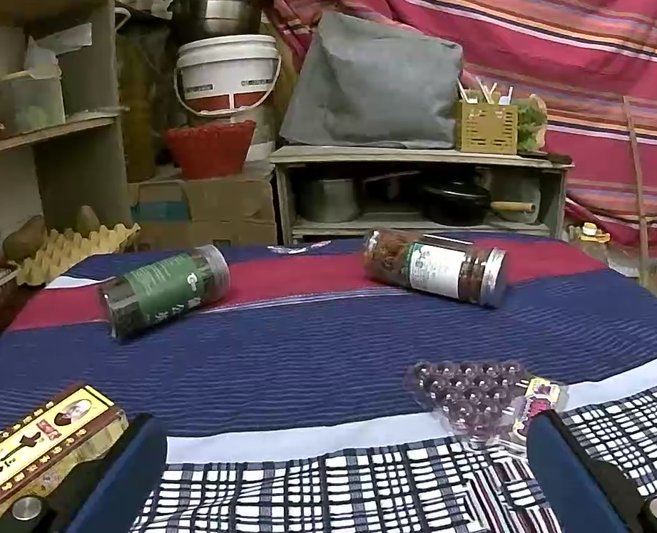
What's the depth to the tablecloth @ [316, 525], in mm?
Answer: 200 mm.
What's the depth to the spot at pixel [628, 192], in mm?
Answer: 1381 mm.
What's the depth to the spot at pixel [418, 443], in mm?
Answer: 253 mm.
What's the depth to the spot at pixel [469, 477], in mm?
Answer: 221 mm.
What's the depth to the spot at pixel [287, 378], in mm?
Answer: 323 mm.
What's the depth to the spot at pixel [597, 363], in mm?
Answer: 306 mm.
